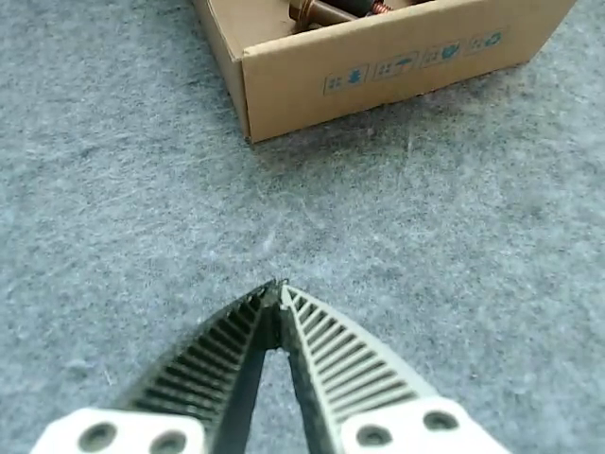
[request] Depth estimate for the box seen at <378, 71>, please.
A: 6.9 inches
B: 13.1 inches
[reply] A
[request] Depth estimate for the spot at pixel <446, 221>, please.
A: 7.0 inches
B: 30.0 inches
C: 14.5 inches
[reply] A
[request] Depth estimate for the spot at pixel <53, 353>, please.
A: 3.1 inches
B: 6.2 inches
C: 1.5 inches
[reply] B
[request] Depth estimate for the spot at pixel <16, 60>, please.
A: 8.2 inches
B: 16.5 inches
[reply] A
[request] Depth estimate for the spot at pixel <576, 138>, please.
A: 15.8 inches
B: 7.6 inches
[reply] B
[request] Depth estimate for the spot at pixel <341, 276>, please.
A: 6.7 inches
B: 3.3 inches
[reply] A
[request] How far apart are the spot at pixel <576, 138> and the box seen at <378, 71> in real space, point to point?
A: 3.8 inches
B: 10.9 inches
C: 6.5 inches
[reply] A
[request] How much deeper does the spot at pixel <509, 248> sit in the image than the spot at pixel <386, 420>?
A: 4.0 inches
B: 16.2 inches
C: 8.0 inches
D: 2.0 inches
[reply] A
